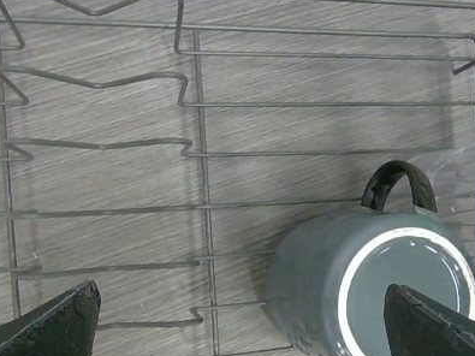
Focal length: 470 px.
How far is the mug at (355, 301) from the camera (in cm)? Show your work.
Actual span ≈ 9.1 cm
Edges: (303, 352), (439, 221)
Span in the image = √((439 - 303)² + (352 - 221)²) = 189 px
Distance from the camera = focal length · actual span / span in the image = 470 · 9.1 / 189 = 22.6 cm
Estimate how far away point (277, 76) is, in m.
0.310
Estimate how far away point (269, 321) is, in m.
0.311
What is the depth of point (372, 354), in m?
0.208
